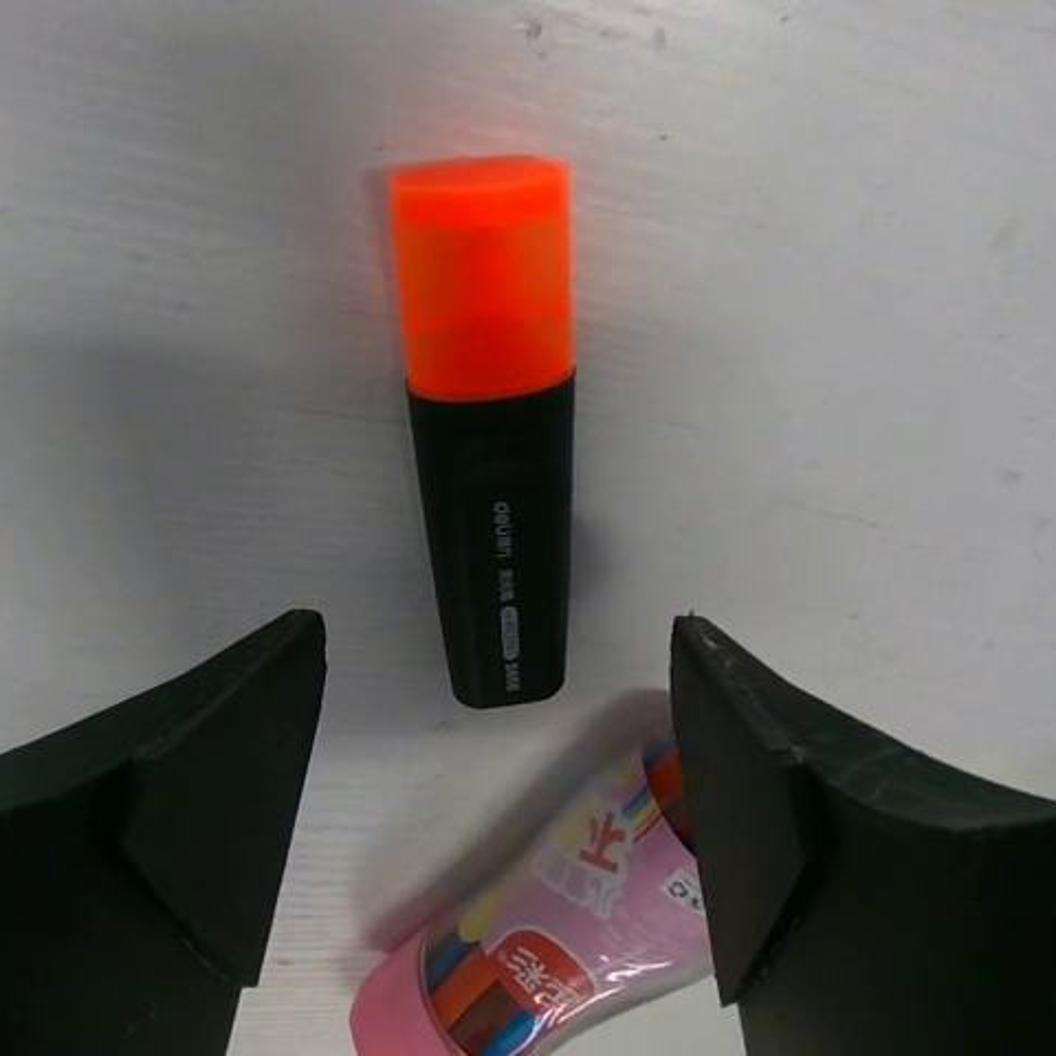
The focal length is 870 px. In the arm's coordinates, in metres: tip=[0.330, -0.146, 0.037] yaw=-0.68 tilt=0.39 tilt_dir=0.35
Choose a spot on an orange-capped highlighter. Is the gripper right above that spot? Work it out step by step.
Orange-capped highlighter: at (480, 221)
Going straight down, the gripper lands at: (482, 593)
Offset right in the picture ≈ 0.001 m
Offset up in the picture ≈ 0.067 m
Picture right, in the arm's axes = (cos(yaw), sin(yaw)) = (cos(-0.68), sin(-0.68)) = (0.778, -0.629)
Picture up, in the arm's axes = (-sin(yaw), cos(yaw)) = (0.629, 0.778)
Move = offset right · picture right + offset up · picture up = 0.001 · (0.778, -0.629) + 0.067 · (0.629, 0.778) = (0.043, 0.051) m
Goal = tip + move = (0.330, -0.146) + (0.043, 0.051) = (0.373, -0.095) m
Distance to move = √(0.043² + 0.051²) = 0.067 m
Lined up (within 0.02 m)? 0.067 ≥ 0.02, so no
